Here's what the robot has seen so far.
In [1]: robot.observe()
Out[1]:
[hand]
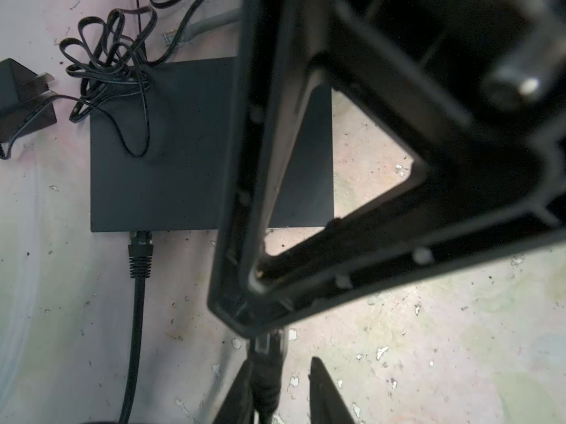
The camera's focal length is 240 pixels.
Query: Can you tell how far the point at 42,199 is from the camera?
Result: About 18.7 centimetres.
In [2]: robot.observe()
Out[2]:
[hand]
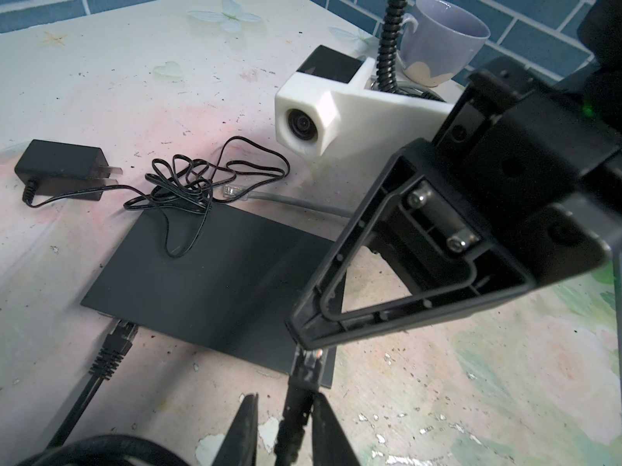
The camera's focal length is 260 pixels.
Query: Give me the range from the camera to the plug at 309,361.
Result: Roughly 9.0 centimetres from the viewpoint.
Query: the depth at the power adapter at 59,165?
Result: Close to 18.3 centimetres.
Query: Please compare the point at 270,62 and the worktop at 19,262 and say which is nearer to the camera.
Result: The worktop at 19,262 is in front.
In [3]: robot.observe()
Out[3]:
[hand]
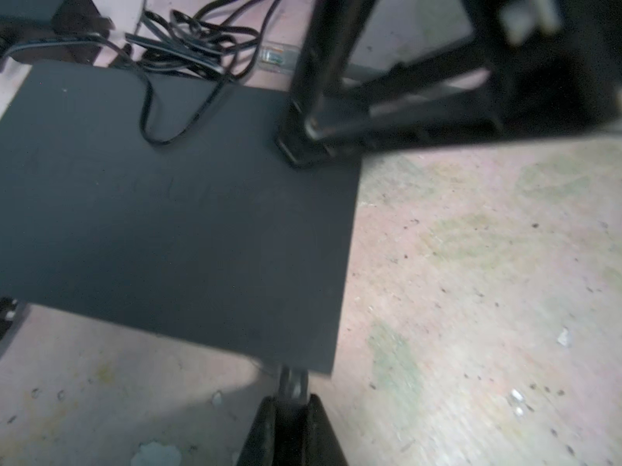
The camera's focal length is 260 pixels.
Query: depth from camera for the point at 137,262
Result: It's about 9.0 centimetres away.
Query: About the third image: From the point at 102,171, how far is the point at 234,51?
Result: They're about 9.9 centimetres apart.
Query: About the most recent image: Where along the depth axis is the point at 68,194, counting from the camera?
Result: Somewhere near 10.1 centimetres.
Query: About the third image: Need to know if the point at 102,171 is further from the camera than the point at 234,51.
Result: No.
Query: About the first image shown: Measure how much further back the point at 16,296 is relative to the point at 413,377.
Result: Roughly 2.4 centimetres.
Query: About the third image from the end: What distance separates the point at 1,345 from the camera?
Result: About 17.9 centimetres.
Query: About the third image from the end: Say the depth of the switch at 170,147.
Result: I'd say 15.7 centimetres.
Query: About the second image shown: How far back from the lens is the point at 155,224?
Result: 18.0 centimetres.
